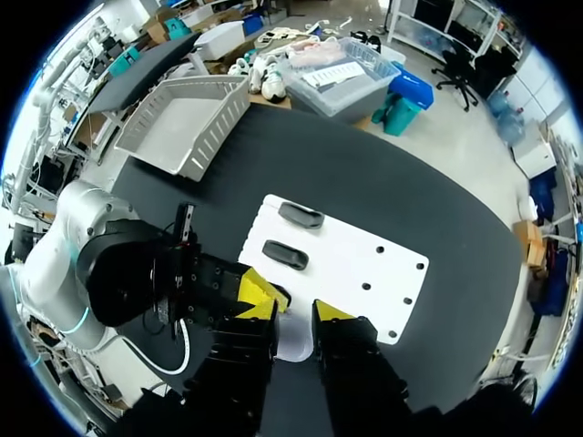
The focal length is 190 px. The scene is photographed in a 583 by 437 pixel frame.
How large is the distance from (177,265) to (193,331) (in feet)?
0.824

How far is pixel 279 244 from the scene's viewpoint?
0.267m

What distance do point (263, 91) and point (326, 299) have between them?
0.769 m

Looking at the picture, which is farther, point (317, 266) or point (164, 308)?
point (317, 266)

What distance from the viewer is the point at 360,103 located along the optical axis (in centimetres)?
51.1

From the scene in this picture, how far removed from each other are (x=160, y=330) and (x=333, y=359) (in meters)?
0.412

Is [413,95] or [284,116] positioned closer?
[284,116]

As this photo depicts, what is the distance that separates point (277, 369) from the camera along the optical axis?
0.265m

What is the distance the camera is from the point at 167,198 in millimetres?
339

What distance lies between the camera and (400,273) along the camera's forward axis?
10.53 inches

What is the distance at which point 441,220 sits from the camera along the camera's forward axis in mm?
281

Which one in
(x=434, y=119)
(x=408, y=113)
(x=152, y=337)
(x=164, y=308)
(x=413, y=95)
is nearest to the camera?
(x=164, y=308)

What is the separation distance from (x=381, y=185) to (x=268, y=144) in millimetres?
219

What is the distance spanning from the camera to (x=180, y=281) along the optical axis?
14.1 centimetres

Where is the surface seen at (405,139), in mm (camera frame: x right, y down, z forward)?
(801, -647, 1122)

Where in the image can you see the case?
(293, 341)

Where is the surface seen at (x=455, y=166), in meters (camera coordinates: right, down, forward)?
(1.251, -0.488, 1.051)

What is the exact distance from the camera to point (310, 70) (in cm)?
51.2
